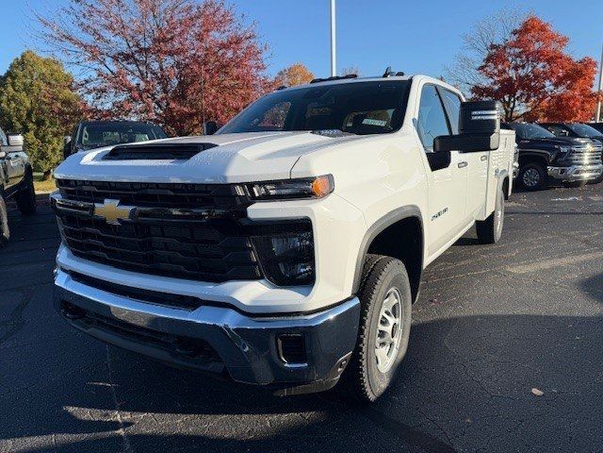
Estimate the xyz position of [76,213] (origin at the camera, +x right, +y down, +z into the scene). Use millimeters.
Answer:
(-1269, -72, 2688)

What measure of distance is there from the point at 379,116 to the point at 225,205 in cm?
168

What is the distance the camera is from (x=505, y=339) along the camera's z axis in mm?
3537

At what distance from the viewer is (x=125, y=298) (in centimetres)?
243

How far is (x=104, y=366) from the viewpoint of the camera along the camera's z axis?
129 inches

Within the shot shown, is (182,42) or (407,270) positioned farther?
(182,42)

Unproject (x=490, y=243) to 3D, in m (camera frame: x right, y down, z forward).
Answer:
(2.53, 0.23, 6.38)

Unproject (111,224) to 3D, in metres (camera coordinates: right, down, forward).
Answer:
(-0.98, -0.01, 2.46)

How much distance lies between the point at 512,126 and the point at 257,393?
10.5 m

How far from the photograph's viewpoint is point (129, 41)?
41.2 feet

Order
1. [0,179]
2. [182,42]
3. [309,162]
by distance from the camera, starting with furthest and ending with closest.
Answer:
[182,42] > [0,179] > [309,162]

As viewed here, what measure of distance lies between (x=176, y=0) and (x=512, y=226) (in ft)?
34.1

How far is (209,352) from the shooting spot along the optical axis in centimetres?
224

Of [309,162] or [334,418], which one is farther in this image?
[334,418]

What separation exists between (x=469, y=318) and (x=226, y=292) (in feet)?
8.39

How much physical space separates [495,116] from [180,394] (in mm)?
2634

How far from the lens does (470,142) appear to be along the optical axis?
9.88ft

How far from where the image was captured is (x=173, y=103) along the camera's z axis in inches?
479

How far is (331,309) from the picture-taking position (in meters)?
2.17

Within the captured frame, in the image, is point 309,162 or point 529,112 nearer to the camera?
point 309,162

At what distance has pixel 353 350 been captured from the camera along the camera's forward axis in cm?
239

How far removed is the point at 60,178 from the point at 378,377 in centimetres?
213

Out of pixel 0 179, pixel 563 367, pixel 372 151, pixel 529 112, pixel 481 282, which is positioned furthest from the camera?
pixel 529 112
